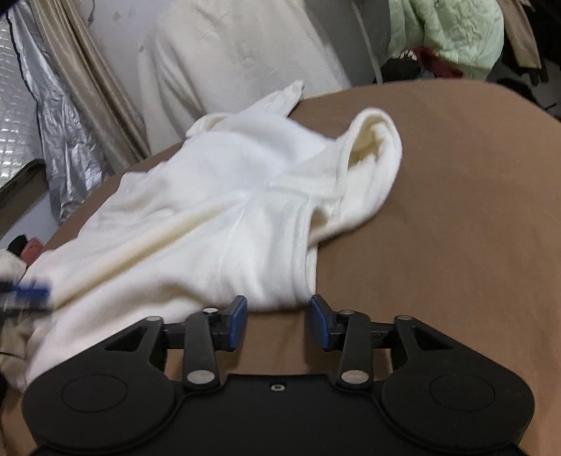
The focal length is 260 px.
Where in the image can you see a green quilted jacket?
(455, 31)

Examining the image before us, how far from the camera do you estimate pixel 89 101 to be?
3.349ft

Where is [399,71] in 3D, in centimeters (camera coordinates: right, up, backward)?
(54.0, 79.0, -88.7)

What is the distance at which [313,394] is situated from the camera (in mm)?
52

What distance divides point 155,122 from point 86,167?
50.7cm

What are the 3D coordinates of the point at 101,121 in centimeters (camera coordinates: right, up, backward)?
(-102.0, 71.4, -110.9)

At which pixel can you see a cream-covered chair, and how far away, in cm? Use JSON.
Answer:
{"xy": [238, 52], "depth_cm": 77.3}

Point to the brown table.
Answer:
(455, 210)

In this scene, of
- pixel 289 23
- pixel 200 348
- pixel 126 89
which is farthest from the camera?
pixel 126 89

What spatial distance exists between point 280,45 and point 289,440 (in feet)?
3.457

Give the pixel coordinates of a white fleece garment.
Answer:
(217, 224)

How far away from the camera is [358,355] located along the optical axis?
0.066 metres

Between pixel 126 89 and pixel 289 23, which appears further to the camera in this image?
pixel 126 89

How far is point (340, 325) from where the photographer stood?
9.4 cm

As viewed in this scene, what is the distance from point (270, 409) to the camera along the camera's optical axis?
47 millimetres

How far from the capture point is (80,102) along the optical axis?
0.979 meters

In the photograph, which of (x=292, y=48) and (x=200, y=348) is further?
(x=292, y=48)

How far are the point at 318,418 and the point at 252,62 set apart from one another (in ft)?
3.421

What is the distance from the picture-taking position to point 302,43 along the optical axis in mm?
744

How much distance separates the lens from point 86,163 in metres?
1.095

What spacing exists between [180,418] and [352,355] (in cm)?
4.7
